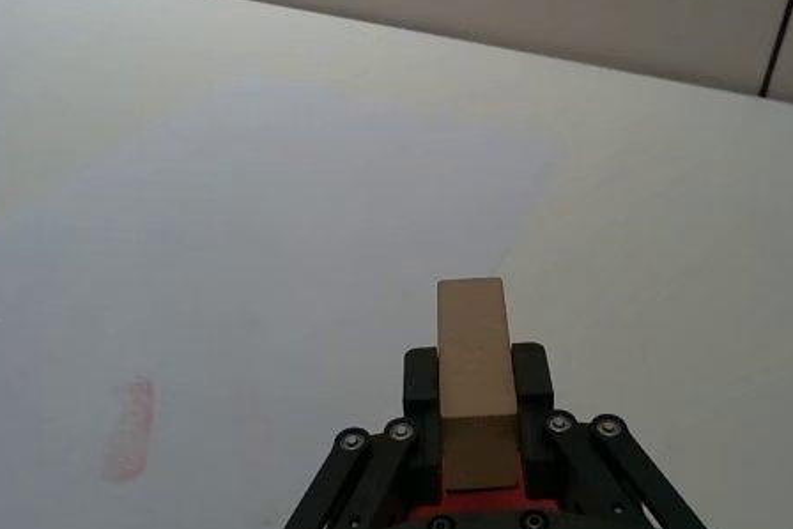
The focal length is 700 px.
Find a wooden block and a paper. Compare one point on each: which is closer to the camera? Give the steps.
Wooden block: at (477, 368), depth ≈ 16.6 cm
Paper: at (114, 436), depth ≈ 22.2 cm
Comparison: 16.6 < 22.2
Answer: wooden block
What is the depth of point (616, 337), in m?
0.27
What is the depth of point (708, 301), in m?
0.29
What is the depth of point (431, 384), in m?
0.16
